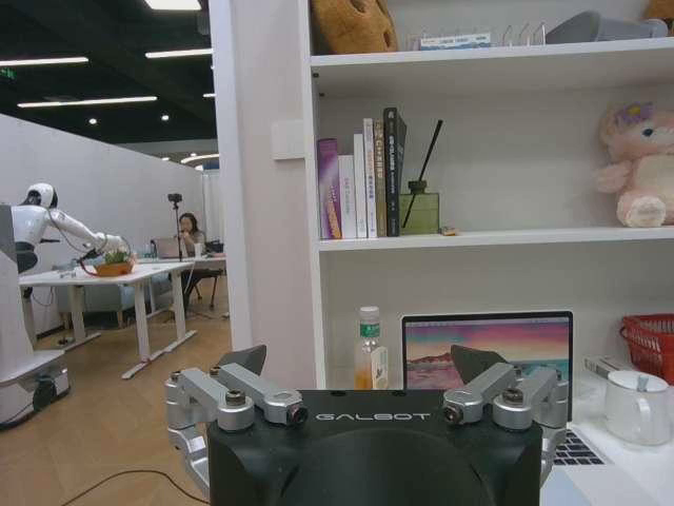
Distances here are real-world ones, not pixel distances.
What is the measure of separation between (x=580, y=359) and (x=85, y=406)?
281.4cm

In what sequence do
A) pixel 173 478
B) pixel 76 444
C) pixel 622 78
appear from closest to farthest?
pixel 622 78 → pixel 173 478 → pixel 76 444

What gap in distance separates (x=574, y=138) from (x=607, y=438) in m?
0.671

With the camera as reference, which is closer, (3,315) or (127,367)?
(3,315)

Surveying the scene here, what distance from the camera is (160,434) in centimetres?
220.8

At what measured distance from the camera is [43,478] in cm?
190.6

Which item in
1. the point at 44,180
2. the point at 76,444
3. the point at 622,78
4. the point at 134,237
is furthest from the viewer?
the point at 134,237

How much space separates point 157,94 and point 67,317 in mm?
3354

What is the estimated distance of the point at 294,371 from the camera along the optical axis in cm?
109.9

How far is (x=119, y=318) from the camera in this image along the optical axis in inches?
171.23

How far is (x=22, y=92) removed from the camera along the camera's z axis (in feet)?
16.971

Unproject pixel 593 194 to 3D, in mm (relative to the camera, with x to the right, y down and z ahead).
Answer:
(620, -158, 1003)

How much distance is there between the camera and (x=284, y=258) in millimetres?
1063

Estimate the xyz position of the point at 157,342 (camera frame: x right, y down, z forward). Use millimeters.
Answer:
(-1718, 784, 3905)

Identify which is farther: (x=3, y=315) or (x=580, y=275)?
(x=3, y=315)

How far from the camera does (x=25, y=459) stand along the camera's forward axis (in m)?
2.057

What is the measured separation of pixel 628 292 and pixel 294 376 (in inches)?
34.45

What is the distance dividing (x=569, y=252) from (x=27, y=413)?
2982 millimetres

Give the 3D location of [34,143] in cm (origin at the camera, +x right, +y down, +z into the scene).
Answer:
(-306.4, -115.9, 412.5)

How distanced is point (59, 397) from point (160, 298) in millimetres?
2516

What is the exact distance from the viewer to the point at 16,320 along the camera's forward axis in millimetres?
2445

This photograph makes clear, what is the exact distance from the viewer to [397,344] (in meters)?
1.066

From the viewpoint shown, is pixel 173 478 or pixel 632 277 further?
pixel 173 478
